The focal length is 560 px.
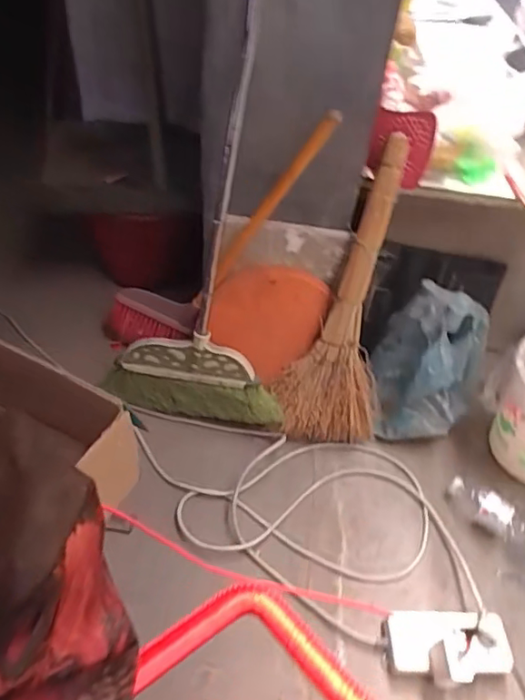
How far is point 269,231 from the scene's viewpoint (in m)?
0.996

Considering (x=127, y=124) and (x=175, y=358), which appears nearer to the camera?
(x=175, y=358)

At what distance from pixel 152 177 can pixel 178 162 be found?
37.4cm

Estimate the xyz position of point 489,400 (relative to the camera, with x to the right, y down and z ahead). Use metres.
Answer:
(0.435, 0.097, 1.078)

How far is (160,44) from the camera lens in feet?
3.325

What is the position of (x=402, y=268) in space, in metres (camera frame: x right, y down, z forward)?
(0.350, -0.204, 1.380)

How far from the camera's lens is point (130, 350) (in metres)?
1.027

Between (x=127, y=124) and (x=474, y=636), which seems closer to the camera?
(x=474, y=636)

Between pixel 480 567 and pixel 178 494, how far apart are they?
21.23 inches

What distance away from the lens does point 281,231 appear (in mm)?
992

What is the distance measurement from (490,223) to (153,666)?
89.9cm

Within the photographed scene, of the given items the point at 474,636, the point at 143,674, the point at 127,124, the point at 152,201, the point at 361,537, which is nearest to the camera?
the point at 143,674

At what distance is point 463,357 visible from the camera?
103.1 centimetres

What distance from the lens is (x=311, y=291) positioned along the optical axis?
101.1 centimetres

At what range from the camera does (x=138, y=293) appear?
1122 millimetres

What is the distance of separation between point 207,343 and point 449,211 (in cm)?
49.8

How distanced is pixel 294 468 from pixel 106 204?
2.084 ft

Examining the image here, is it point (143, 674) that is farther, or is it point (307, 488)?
point (307, 488)

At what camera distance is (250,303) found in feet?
3.308

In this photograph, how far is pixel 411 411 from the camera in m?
1.081

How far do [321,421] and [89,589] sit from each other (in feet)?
2.381

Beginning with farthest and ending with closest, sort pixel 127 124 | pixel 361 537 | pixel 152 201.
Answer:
pixel 127 124
pixel 152 201
pixel 361 537

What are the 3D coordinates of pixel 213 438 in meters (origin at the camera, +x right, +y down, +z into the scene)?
(-0.090, 0.161, 1.038)
